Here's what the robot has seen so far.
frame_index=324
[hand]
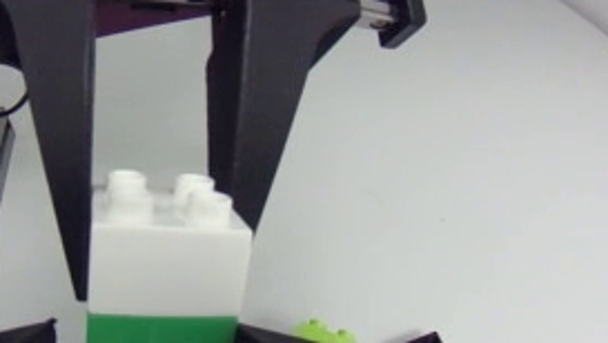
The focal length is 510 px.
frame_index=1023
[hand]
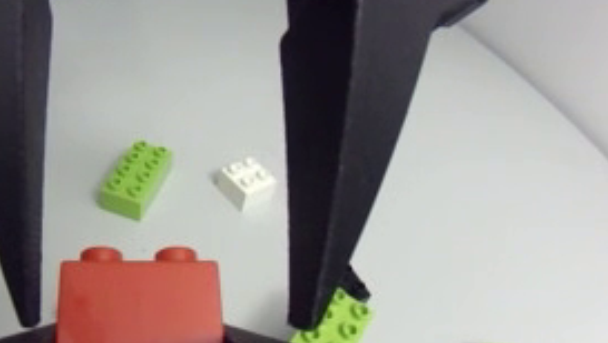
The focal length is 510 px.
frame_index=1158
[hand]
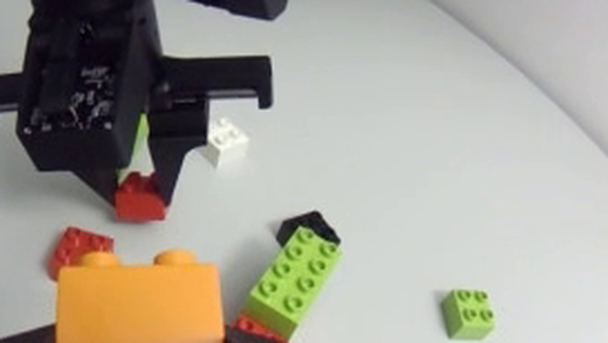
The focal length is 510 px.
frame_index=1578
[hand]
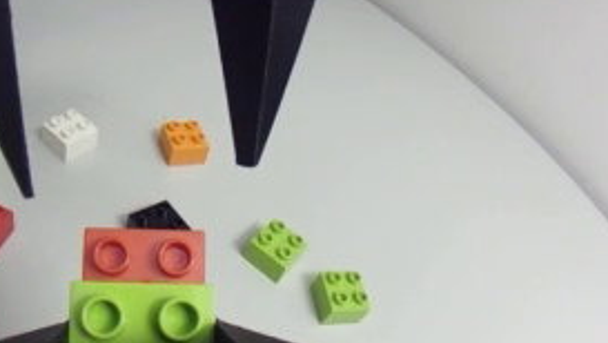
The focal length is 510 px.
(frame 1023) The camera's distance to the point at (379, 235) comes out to four hundred three millimetres.
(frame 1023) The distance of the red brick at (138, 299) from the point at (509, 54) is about eight hundred eighty-five millimetres.
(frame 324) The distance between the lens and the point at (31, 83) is ninety-eight millimetres.
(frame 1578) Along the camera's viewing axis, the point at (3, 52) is one hundred twelve millimetres out.
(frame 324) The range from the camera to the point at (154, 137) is four hundred sixty millimetres.
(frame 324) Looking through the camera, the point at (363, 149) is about four hundred fifty-six millimetres away.
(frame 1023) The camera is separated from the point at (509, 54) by eight hundred forty-five millimetres.
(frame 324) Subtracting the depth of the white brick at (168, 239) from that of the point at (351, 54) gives four hundred ninety-eight millimetres.
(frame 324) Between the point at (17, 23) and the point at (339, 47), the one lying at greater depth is the point at (339, 47).
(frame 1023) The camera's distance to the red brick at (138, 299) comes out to ninety-five millimetres.
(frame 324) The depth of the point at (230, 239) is ninety-nine millimetres.
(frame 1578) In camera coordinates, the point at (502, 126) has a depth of six hundred seventy-six millimetres.
